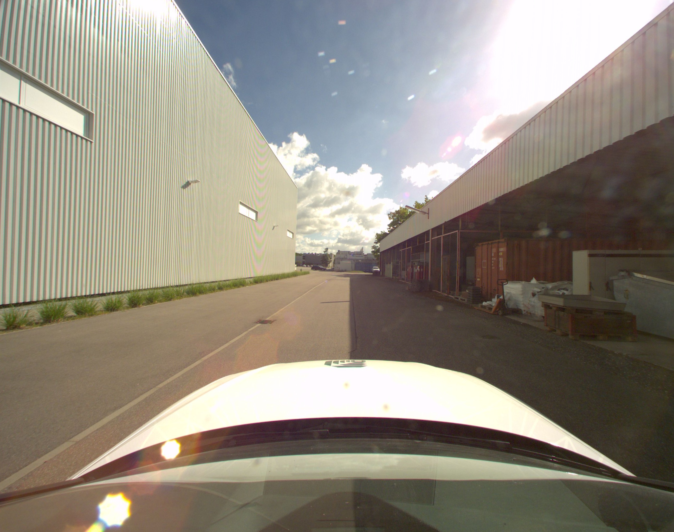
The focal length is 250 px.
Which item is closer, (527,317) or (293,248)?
(527,317)

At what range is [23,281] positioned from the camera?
7.22 metres

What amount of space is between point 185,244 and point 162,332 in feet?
33.2

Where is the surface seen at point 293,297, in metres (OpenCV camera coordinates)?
(-2.48, 1.64, 12.86)

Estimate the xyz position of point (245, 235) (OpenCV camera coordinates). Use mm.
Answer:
(-8540, -2525, 22291)

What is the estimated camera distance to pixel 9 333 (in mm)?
5073

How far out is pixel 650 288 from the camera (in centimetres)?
541

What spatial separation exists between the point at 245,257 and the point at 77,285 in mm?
13885

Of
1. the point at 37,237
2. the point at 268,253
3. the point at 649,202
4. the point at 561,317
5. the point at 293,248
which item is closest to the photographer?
the point at 561,317

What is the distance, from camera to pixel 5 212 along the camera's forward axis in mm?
6792

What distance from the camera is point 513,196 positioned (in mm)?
11938

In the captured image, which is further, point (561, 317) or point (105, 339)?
point (561, 317)

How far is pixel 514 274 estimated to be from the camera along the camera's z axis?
368 inches

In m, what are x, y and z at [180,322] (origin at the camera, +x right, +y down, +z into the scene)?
(-4.25, 1.52, 6.67)

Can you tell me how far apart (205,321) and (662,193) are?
1875 centimetres

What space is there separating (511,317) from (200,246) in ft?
53.4

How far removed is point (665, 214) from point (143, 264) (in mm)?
25976

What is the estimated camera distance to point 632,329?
533cm

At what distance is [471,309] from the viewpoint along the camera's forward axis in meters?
8.79

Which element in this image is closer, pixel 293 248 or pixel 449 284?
pixel 449 284

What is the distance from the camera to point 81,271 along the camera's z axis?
8769 millimetres

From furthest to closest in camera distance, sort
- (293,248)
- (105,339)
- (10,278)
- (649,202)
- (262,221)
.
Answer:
(293,248)
(262,221)
(649,202)
(10,278)
(105,339)

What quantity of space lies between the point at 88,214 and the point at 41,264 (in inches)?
85.5
